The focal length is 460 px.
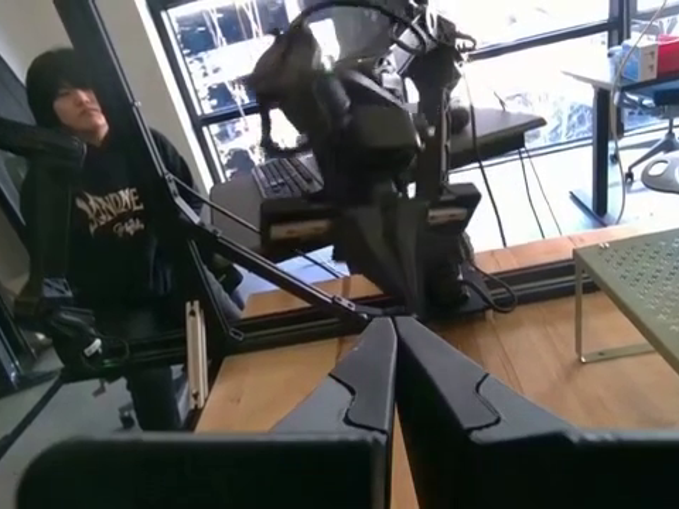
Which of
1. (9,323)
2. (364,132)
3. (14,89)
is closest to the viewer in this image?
(364,132)

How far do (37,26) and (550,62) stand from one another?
135.78 inches

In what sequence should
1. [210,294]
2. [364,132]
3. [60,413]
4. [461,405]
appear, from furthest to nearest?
1. [60,413]
2. [210,294]
3. [364,132]
4. [461,405]

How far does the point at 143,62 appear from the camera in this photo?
313.0cm

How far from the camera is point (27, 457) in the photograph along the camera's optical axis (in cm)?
185.5

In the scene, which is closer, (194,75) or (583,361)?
(583,361)

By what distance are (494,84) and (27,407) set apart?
3499 mm

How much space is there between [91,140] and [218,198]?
1.205ft

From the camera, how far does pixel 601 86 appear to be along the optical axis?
81.32 inches

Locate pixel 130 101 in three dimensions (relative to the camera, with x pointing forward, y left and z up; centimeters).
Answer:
(55.7, 25.1, 18.5)

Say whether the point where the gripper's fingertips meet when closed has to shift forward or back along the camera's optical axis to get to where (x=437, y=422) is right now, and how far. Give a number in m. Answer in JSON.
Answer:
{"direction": "back", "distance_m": 0.040}

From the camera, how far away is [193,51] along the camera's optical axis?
340.1 cm

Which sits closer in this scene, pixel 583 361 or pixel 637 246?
pixel 637 246

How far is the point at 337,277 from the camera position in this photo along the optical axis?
0.87 m

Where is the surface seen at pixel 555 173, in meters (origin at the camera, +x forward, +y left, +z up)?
(3.226, -1.553, 0.585)

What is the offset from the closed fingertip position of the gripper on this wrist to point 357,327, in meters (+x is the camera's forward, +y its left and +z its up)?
(0.591, -0.013, -0.093)

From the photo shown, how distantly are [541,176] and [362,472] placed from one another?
3570 mm

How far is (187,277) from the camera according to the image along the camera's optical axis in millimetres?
667

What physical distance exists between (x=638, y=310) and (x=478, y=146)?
680mm

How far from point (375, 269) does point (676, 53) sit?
2237mm

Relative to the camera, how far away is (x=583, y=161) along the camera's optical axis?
10.725ft

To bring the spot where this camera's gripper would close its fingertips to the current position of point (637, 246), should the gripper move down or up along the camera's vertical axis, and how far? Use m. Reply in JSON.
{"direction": "up", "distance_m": 0.026}

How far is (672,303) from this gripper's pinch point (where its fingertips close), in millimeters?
375

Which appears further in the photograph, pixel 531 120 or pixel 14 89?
pixel 14 89

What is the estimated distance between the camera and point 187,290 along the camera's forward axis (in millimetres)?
677

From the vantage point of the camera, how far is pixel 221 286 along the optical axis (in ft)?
2.39

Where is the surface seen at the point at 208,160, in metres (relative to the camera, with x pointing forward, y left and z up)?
(3.654, 1.032, 0.745)
